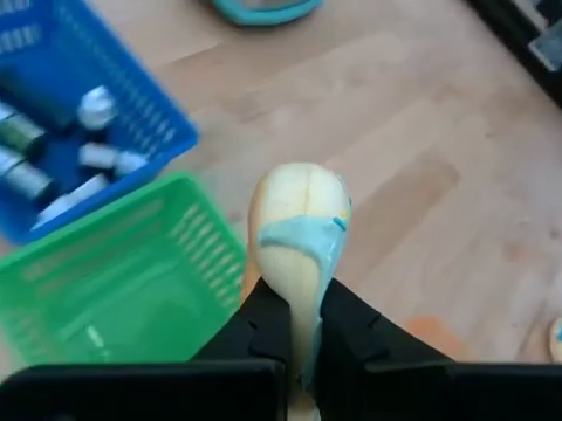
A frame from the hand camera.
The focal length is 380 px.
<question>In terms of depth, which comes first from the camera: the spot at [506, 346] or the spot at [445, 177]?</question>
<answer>spot at [506, 346]</answer>
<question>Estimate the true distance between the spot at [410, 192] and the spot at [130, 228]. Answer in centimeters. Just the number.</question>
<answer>25.9</answer>
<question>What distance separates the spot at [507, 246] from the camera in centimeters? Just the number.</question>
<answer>39.4</answer>
